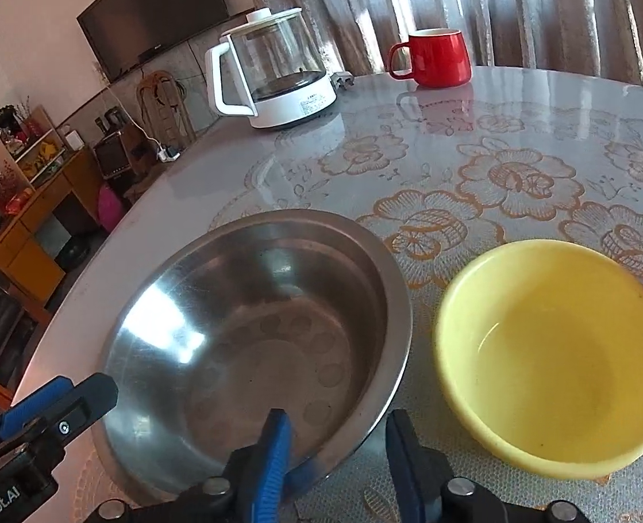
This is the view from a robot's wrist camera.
Which is farther from the spot the photo was taken from, the spot at (152, 94) or the spot at (54, 295)? Answer: spot at (54, 295)
More than 20 centimetres between the camera and the spot at (612, 485)? Reply YES or NO. Answer: NO
Hey, which is nearer the camera, the spot at (574, 118) or the spot at (570, 323)? Answer: spot at (570, 323)
how far is it the spot at (54, 295) to the spot at (574, 118)
[centimeters] Number only. Answer: 298.0
